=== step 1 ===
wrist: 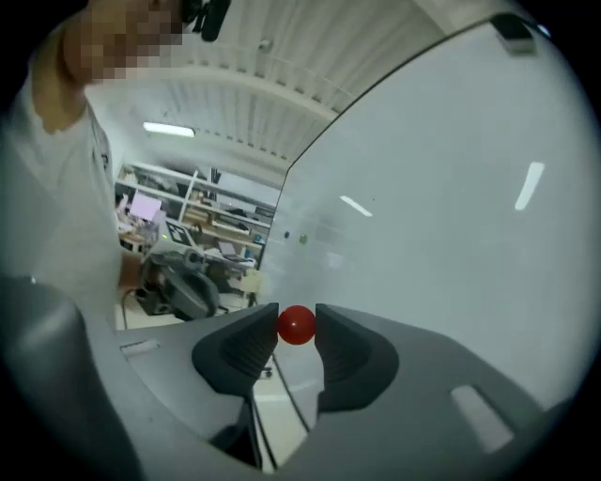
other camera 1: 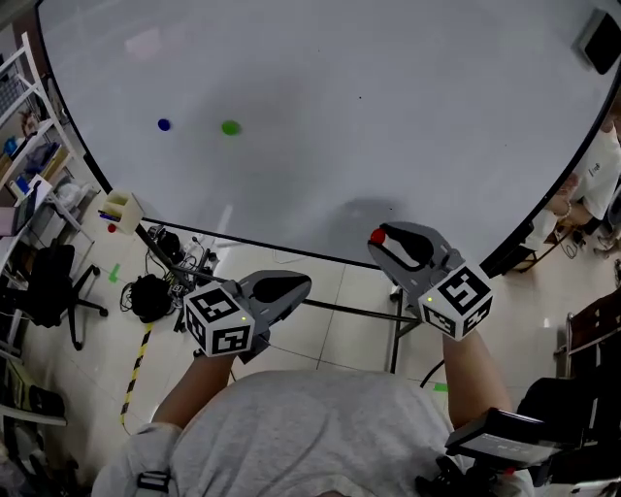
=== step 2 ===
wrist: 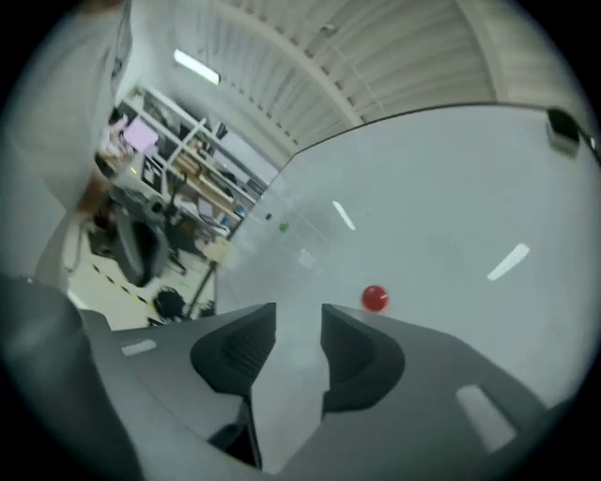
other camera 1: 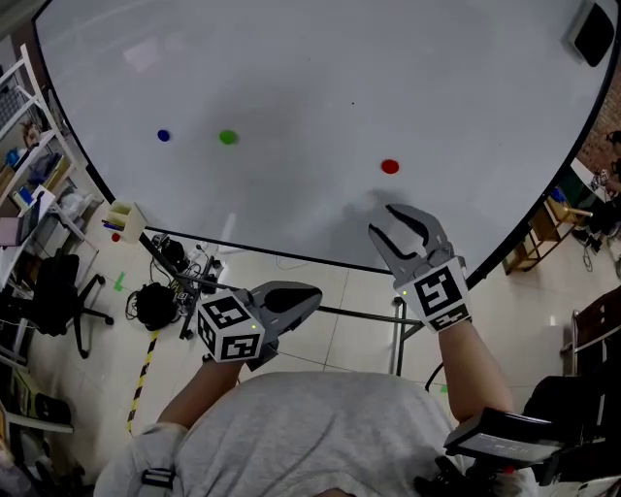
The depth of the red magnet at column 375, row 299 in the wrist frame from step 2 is 14 centimeters.
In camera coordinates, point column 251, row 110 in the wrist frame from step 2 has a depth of 205 centimeters.
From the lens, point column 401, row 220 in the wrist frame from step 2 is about 17 centimeters away.
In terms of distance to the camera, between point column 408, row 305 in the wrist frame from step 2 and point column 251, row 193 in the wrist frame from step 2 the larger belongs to point column 251, row 193 in the wrist frame from step 2.
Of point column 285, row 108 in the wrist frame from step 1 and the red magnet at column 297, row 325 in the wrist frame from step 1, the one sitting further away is point column 285, row 108 in the wrist frame from step 1.
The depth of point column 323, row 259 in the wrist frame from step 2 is 23 centimeters.
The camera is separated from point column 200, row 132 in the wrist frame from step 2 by 184 centimeters.
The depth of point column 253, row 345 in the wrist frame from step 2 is 7 centimeters.
